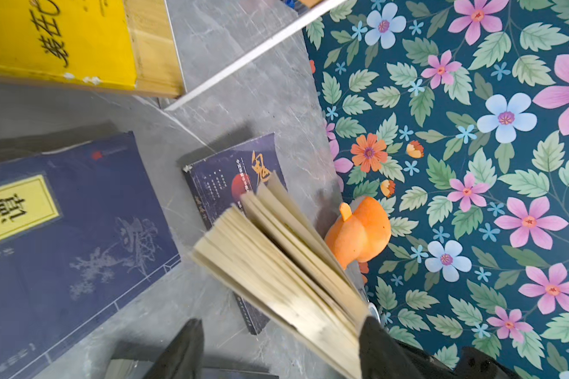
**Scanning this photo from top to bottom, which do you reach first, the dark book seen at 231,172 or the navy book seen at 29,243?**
the dark book

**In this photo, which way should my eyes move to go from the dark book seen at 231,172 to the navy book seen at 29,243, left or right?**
left

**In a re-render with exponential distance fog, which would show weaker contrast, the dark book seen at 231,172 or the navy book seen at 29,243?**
the dark book

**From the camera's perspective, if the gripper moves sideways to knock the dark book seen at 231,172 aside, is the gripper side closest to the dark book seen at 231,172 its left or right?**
left

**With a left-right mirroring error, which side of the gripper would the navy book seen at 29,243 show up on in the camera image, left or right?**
right

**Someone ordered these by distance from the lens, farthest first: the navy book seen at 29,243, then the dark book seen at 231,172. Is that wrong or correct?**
wrong

